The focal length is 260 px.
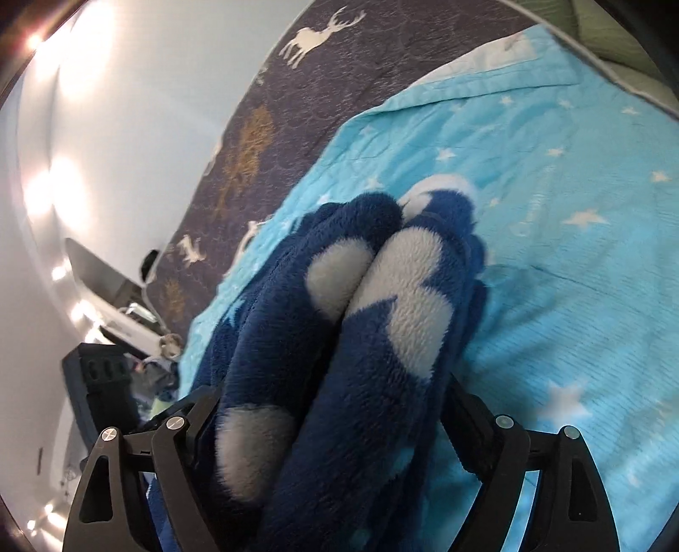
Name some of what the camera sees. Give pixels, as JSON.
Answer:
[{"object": "white wall", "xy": [85, 149]}]

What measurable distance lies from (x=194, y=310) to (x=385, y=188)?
103.0 cm

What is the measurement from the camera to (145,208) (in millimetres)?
1040

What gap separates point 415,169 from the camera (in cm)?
30.4

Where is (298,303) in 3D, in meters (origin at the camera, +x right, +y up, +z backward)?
(-0.012, -0.001, -0.070)

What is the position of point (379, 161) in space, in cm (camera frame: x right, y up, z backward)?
(5.6, 20.1, -34.7)

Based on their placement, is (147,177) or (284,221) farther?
(147,177)

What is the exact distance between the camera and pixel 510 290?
0.12m

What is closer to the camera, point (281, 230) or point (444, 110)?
point (444, 110)

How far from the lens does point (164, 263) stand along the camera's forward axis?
3.698ft

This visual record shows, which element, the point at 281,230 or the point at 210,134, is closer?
the point at 281,230

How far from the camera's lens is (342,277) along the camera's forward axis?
73 millimetres

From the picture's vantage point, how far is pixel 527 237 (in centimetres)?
12.3

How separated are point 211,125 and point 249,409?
1092 mm

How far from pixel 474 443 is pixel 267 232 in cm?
52.5

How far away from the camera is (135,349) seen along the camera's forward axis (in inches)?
98.61

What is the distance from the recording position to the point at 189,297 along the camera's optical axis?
41.75 inches

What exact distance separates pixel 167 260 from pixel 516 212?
1391mm
